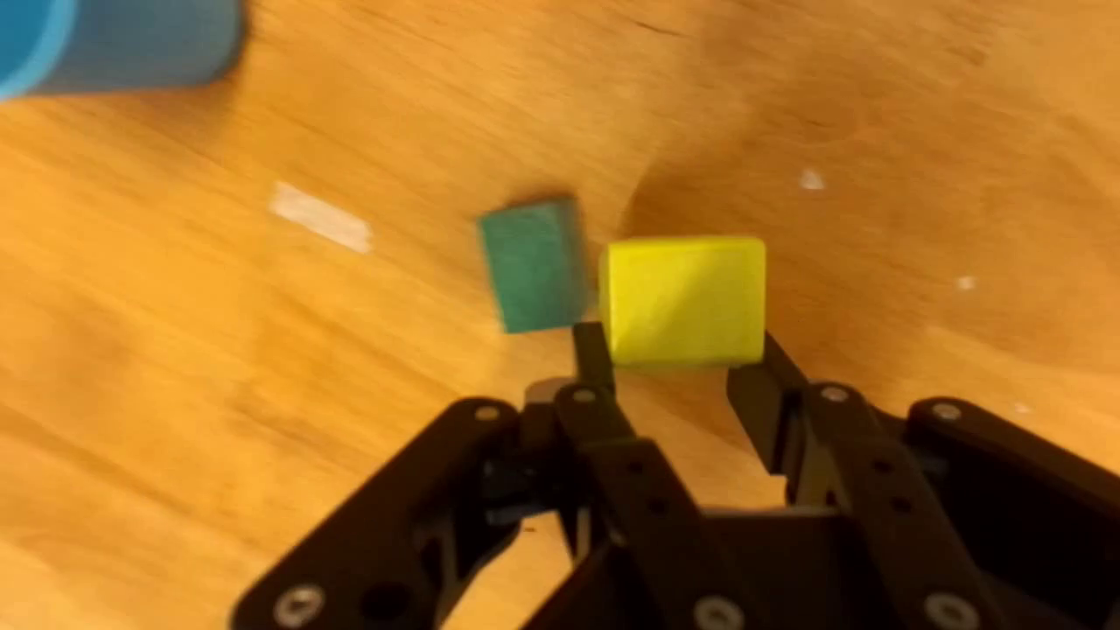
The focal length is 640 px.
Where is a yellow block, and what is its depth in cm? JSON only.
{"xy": [682, 285], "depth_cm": 14.6}
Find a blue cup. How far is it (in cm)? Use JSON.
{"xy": [126, 55], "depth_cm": 19.5}
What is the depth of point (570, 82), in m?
0.230
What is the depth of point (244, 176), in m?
0.258
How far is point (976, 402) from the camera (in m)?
0.227
